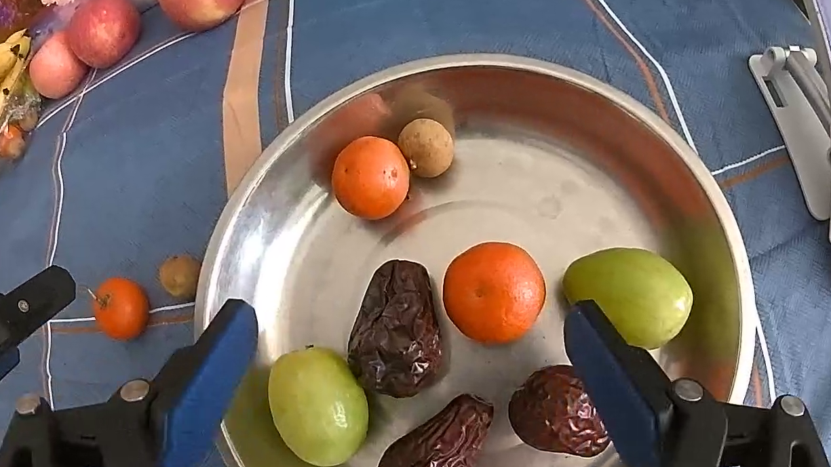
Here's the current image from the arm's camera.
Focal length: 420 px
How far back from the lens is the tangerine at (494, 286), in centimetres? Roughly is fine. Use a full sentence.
From the lens, the tangerine at (494, 286) is about 14 centimetres away.
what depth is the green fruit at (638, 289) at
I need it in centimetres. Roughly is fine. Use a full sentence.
The green fruit at (638, 289) lies at roughly 13 centimetres from the camera.
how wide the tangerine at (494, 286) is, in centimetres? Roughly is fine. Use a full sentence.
A gripper closing on the tangerine at (494, 286) needs an opening of about 4 centimetres.
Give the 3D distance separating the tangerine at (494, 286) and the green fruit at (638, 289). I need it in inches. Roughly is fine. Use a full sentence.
The straight-line distance between the tangerine at (494, 286) and the green fruit at (638, 289) is 2 inches.
